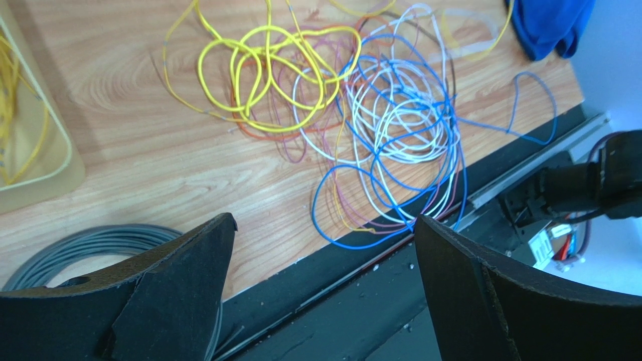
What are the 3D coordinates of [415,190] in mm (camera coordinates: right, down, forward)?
(94, 8, 341)

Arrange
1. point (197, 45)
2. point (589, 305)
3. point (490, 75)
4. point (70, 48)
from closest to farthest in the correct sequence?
point (589, 305) < point (70, 48) < point (197, 45) < point (490, 75)

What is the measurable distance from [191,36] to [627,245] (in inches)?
28.74

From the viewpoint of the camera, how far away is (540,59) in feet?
1.67

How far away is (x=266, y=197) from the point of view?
26.2 cm

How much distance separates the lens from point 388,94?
341 mm

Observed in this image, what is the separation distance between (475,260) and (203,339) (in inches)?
3.71

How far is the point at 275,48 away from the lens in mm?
280

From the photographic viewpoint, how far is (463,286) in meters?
0.10

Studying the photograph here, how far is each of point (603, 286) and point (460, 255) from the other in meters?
0.56

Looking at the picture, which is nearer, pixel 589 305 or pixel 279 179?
pixel 589 305

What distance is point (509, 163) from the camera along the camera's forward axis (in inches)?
17.35

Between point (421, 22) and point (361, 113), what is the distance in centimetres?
16.7

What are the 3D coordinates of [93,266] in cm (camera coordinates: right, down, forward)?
(-14.4, 5.2, 20.0)

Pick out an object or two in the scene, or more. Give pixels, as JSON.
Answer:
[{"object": "grey coiled ring", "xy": [83, 242]}]

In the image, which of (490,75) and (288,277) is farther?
(490,75)

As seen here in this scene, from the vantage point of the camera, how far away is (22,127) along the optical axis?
19.3 cm

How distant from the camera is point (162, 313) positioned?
0.278 ft
